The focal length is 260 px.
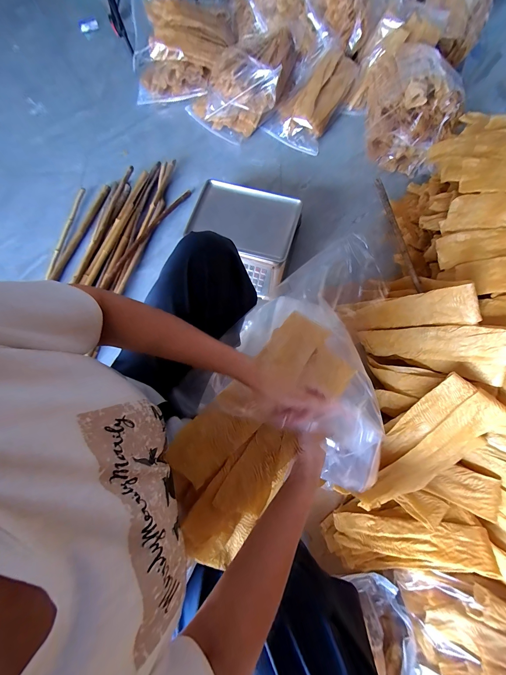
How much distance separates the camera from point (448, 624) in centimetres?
49.6

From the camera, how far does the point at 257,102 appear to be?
92.1cm

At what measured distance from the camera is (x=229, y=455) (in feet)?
1.256

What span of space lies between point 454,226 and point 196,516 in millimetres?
772

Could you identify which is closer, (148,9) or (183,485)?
(183,485)

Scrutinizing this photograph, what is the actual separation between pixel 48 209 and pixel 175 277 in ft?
2.975

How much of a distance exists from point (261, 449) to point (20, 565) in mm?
304

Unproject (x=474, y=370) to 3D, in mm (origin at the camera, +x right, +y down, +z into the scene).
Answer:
(453, 67, 537)

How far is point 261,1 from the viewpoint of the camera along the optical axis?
91.0 cm

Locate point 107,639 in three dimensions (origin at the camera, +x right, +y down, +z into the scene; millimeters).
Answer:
(-92, 191, 166)

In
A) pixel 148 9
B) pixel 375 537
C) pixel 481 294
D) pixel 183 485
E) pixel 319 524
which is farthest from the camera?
pixel 148 9

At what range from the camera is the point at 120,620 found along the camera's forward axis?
0.576 ft

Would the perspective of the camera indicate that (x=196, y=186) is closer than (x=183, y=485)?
No

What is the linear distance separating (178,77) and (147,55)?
11.2cm

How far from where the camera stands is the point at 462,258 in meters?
0.593

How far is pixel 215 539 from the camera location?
0.353 meters

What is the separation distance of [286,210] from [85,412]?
0.802 m

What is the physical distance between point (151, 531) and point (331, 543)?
0.632 meters

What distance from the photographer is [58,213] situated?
3.166ft

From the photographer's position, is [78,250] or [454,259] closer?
[454,259]

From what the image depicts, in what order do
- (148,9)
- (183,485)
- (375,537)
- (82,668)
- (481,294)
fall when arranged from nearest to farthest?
1. (82,668)
2. (183,485)
3. (481,294)
4. (375,537)
5. (148,9)

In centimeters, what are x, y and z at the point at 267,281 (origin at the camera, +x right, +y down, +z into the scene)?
(4.5, -17.6, 82.8)

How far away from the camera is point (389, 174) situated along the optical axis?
0.950 metres
